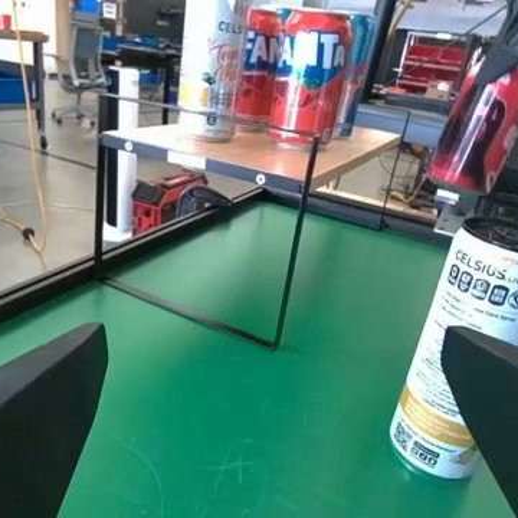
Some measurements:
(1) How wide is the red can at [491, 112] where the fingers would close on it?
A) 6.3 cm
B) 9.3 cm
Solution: A)
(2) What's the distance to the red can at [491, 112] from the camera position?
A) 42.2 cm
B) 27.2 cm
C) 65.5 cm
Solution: A)
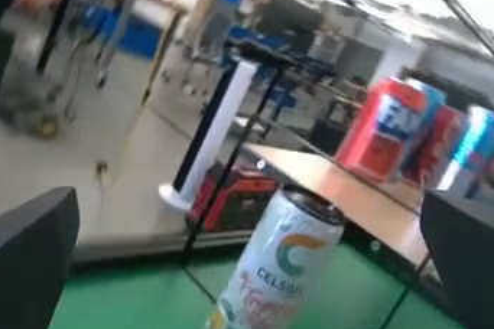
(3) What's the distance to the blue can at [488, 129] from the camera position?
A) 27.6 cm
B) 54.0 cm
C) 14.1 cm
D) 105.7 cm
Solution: B)
